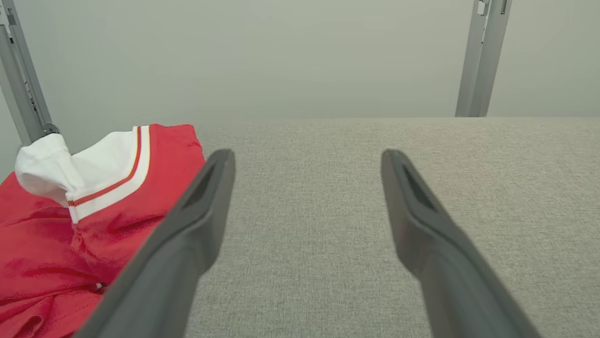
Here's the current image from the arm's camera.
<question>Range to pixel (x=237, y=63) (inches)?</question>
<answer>31.0</answer>
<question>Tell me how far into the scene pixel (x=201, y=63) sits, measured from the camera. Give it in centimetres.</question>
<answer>78.8</answer>
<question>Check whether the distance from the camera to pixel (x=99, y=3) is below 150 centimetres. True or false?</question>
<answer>true</answer>
